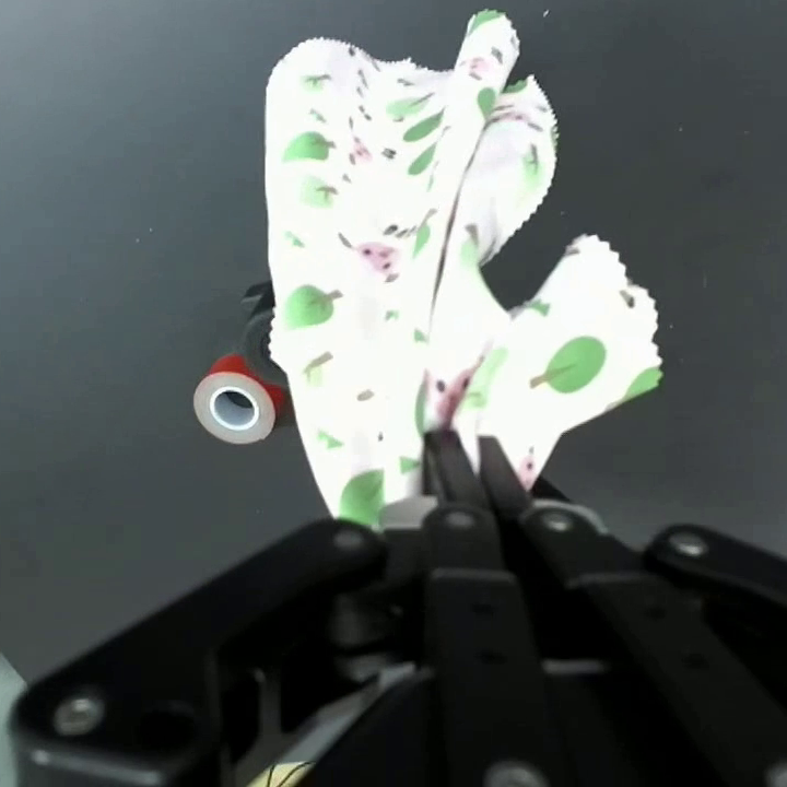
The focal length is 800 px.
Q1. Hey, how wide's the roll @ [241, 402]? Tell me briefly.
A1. Probably around 5.3 cm.

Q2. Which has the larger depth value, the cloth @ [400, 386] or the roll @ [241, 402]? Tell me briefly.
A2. The roll is the farther one.

